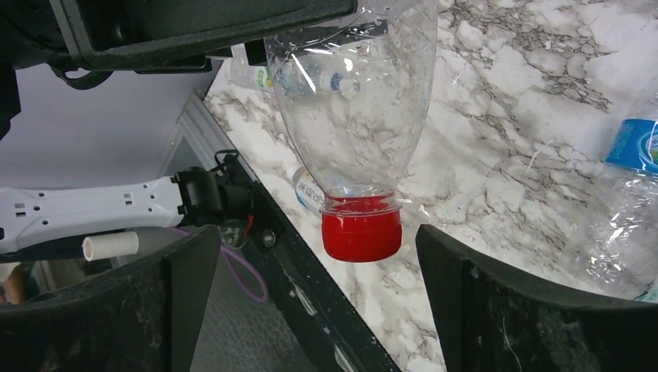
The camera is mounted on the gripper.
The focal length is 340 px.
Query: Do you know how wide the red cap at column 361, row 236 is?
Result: 3.0 cm
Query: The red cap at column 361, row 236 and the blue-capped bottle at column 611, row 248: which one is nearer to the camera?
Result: The red cap
